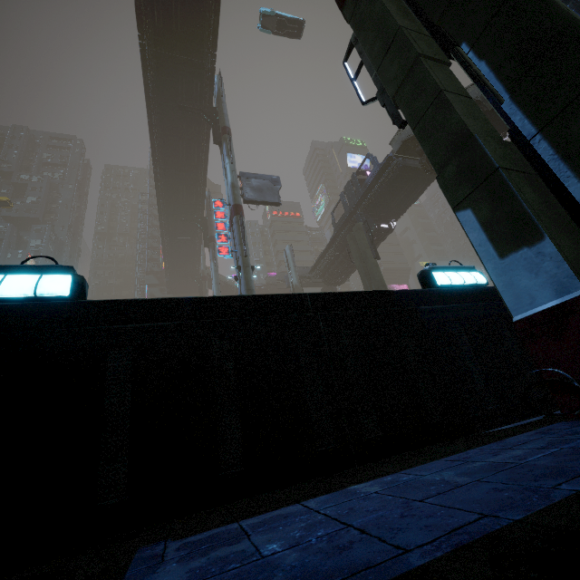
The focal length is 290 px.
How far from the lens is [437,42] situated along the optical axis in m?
5.12

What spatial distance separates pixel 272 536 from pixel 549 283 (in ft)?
12.1

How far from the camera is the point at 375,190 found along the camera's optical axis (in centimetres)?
2520

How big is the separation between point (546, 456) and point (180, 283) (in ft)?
190

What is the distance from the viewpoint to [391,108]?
589 cm

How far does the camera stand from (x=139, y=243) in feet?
216

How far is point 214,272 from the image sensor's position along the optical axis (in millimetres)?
36000

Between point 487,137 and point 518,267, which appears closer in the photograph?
point 518,267

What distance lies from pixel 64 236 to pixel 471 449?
7591cm

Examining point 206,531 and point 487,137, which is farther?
point 487,137

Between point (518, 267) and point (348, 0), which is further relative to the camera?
point (348, 0)

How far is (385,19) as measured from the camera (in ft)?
18.2

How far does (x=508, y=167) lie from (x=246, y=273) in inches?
646

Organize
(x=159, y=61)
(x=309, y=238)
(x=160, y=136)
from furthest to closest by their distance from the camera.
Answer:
(x=309, y=238)
(x=160, y=136)
(x=159, y=61)

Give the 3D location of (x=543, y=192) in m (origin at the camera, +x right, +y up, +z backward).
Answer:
(3.24, 1.25, -3.71)

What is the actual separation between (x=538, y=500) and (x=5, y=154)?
93326 mm

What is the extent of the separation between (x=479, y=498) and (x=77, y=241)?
83400 mm

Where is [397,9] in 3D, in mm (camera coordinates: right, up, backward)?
(2090, 5459, -5645)

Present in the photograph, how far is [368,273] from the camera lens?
24.3 meters

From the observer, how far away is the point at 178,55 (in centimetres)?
2362

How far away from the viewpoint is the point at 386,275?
3002 inches

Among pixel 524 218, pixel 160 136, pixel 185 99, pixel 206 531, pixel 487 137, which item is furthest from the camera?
pixel 160 136

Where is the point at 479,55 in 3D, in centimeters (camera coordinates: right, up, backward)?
(256, 316, -391)
